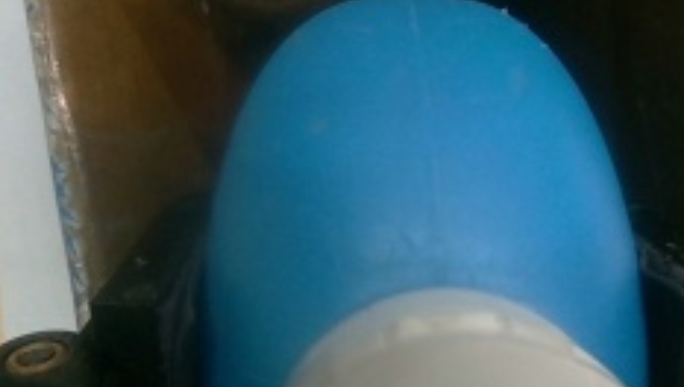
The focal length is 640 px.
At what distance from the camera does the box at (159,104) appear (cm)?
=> It's 13 cm away.
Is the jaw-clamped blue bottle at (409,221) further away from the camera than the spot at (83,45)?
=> no
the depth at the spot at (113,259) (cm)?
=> The depth is 8 cm.
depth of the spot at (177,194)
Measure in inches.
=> I'd say 5 in.
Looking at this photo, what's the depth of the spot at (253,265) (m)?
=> I'd say 0.08 m.
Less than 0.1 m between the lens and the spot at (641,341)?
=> yes
